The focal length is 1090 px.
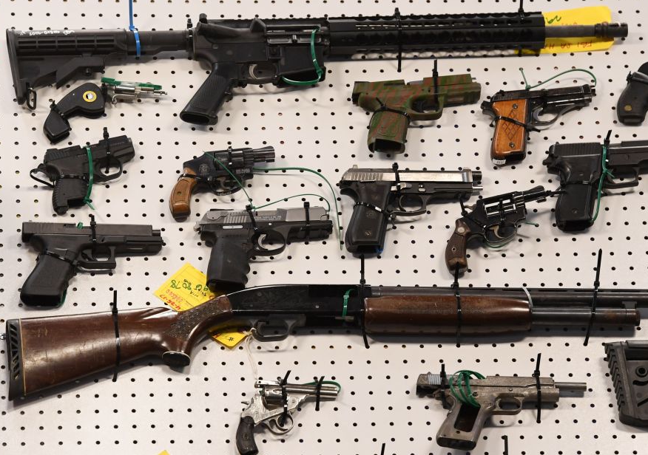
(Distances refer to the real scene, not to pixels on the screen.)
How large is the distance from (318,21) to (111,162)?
1254 millimetres

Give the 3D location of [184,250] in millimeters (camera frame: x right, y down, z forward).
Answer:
(-648, 105, 5083)

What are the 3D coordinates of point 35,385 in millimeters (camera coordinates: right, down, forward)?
(-1215, 667, 4599)

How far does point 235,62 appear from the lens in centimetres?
540

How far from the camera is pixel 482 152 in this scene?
5296mm

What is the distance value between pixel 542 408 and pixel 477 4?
84.6 inches

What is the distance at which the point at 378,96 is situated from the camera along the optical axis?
5.30 m

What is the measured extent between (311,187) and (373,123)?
430 millimetres

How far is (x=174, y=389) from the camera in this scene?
4.81 metres

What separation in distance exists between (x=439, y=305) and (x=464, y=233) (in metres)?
0.40

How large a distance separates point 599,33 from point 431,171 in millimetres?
1163

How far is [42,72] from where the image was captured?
537cm

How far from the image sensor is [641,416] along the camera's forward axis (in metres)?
4.67

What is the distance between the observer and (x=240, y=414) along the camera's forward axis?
4738 millimetres

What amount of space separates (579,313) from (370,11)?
1.94 metres

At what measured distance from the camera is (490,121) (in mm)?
5351

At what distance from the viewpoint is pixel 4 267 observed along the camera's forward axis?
502 cm

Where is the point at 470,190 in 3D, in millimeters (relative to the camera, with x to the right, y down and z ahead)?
(687, -175, 5116)
